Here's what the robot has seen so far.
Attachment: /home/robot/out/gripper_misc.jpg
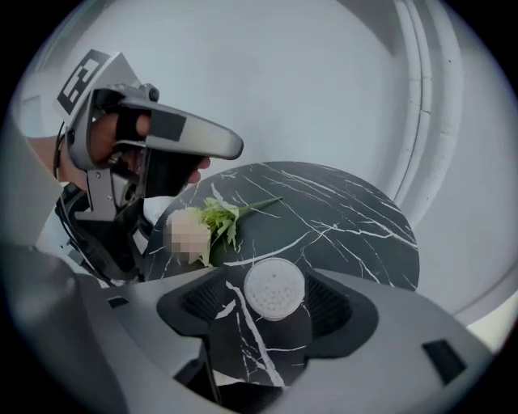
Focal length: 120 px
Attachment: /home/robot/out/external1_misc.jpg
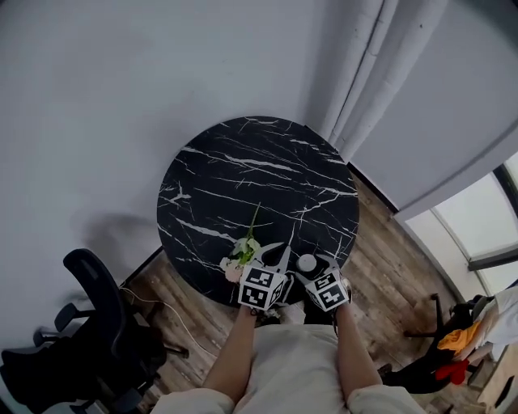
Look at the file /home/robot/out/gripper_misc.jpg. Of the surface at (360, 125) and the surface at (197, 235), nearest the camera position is the surface at (197, 235).
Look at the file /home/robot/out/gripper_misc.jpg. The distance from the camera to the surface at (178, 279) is 71 millimeters.
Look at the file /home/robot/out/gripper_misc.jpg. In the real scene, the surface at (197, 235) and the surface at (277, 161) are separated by 651 millimeters, point to point.
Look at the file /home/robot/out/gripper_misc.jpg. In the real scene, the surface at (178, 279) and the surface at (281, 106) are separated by 775 millimeters, point to point.
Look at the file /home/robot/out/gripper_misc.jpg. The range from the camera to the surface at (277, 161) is 717 millimeters.
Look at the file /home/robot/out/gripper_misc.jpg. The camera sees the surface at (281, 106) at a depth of 537 millimeters.
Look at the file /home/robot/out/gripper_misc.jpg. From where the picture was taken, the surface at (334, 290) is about 61 millimeters away.
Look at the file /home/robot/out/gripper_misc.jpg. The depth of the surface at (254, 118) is 576 millimeters.
